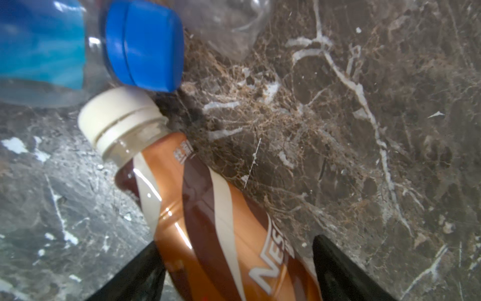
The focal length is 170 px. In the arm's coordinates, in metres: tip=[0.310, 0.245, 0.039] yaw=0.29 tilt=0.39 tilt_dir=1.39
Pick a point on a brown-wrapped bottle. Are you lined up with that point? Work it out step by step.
Brown-wrapped bottle: pixel (229, 257)
Going straight down, the gripper lands at: (238, 245)
Offset right in the picture ≈ -0.008 m
Offset up in the picture ≈ 0.014 m (measured in the arm's xy plane; from this camera angle, the point appears below the landing spot)
Picture right, in the arm's axes = (cos(yaw), sin(yaw)) = (cos(0.29), sin(0.29)) = (0.958, 0.286)
Picture up, in the arm's axes = (-sin(yaw), cos(yaw)) = (-0.286, 0.958)
Move = offset right × picture right + offset up × picture up = -0.008 × (0.958, 0.286) + 0.014 × (-0.286, 0.958) = (-0.012, 0.011) m
Target = tip + move = (0.310, 0.245) + (-0.012, 0.011) = (0.298, 0.256) m
Distance to move = √((-0.012)² + 0.011²) = 0.016 m
Lined up (within 0.02 m)? 0.016 < 0.02, so yes
